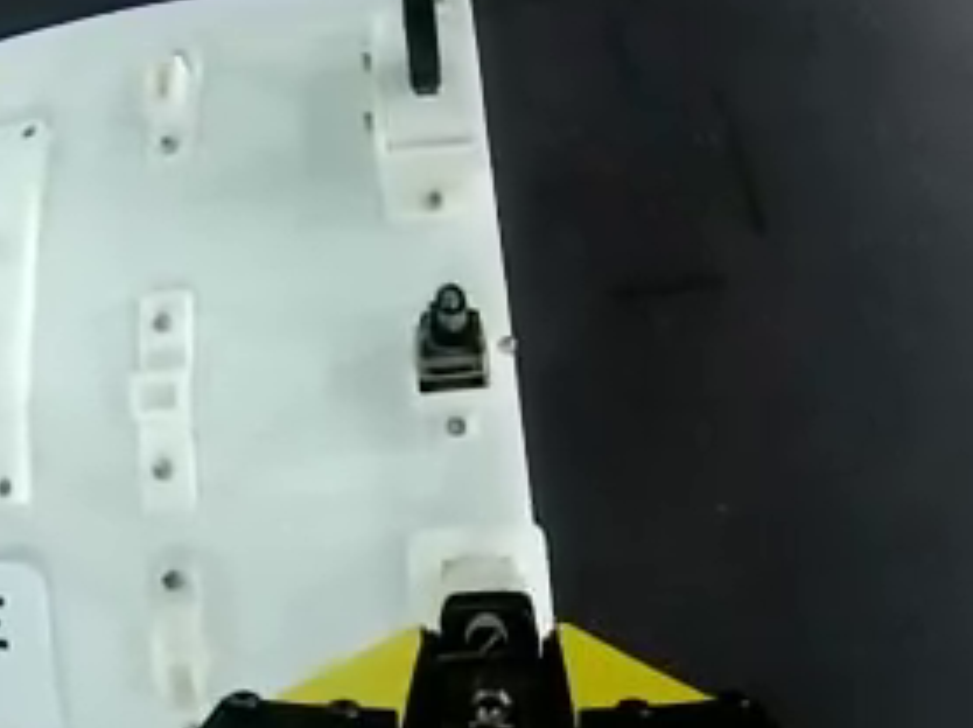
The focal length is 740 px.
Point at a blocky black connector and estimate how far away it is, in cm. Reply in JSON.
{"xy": [453, 334], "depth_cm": 17.2}
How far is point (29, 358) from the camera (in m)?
0.18
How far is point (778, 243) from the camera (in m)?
0.22
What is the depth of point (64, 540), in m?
0.17
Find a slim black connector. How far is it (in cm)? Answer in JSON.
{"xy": [425, 40], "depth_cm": 16.7}
